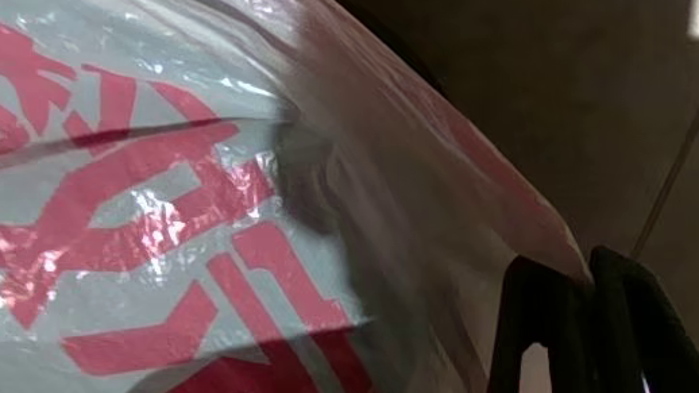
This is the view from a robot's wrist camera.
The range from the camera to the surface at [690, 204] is 35.3 centimeters.
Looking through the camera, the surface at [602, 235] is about 36.5 centimeters away.
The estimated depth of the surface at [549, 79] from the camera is 36.1 centimeters.
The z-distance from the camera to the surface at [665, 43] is 34.6 centimeters.
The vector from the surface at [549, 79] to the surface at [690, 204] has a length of 8.0 centimeters.
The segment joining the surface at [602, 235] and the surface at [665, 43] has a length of 8.4 centimeters.
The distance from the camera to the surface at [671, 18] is 34.4 centimeters.
